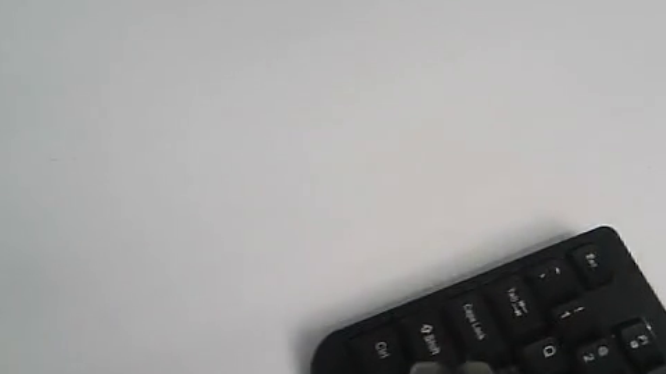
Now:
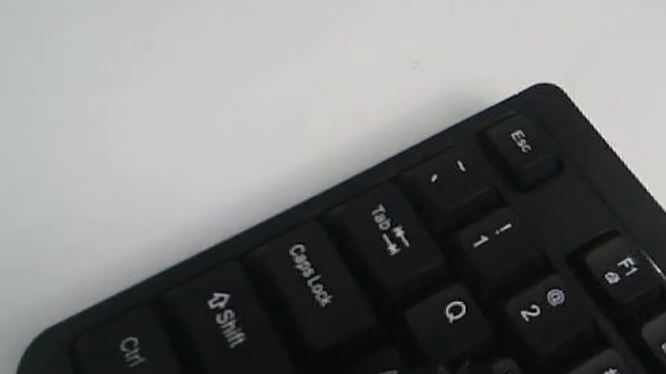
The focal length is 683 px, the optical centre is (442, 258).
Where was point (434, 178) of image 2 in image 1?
[542, 276]
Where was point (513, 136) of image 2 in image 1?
[587, 257]
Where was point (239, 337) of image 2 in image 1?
[436, 349]
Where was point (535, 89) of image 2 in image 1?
[600, 229]
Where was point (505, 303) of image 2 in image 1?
[575, 351]
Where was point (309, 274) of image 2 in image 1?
[473, 321]
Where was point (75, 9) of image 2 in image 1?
[329, 136]
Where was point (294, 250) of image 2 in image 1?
[465, 307]
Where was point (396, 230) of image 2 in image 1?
[520, 302]
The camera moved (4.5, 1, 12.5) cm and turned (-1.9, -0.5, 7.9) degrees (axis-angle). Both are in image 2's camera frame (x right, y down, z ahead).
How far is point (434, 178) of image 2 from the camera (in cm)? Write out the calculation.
Match in image 1: (542, 276)
Lens distortion: small
Without the rotation = (542, 276) rotated by (1.9, 0.5, -7.9) degrees = (548, 239)
Parallax in x = 548 − 434 = 114 px
Pixels from centre = 548 − 442 = 106 px
Depth = (focal length × move right − pixels from centre × move ahead) ÷ parallax = (683 × 4.5 − 106 × 12.5) ÷ 114 = (3073.5 − 1325) ÷ 114 = 1748.5 ÷ 114 = 15.3 cm
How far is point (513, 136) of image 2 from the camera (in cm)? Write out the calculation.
Match in image 1: (587, 257)
Lens distortion: small
Without the rotation = (587, 257) rotated by (1.9, 0.5, -7.9) degrees = (590, 214)
Parallax in y = 214 − 136 = 78 px
Pixels from centre = 214 − 258 = -44 px
Depth = (focal length × move down − pixels from centre × move ahead) ÷ parallax = (683 × 1 − (-44) × 12.5) ÷ 78 = (683 − (-550)) ÷ 78 = 1233 ÷ 78 = 15.8 cm
